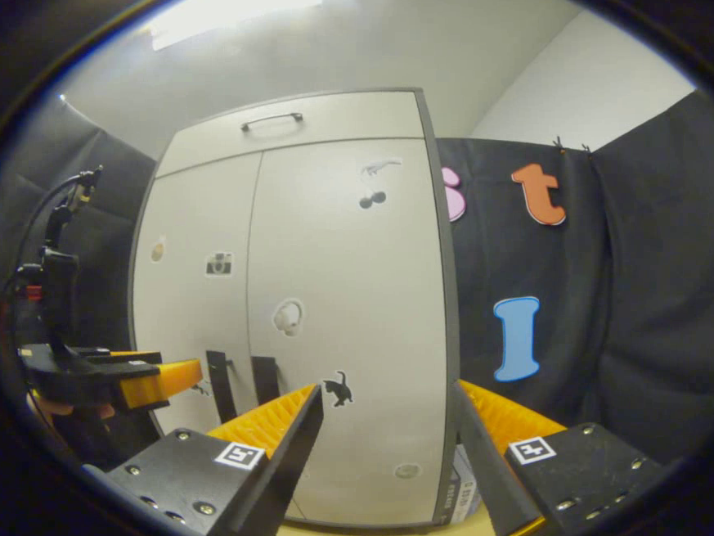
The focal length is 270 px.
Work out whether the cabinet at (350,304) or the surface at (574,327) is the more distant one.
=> the surface at (574,327)
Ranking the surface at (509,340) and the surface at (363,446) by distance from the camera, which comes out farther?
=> the surface at (509,340)
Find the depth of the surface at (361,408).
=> ~289 millimeters
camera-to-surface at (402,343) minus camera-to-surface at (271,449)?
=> ~225 millimeters
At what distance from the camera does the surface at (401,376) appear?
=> ~293 millimeters
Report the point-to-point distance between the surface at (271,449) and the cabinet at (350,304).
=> ~241 millimeters
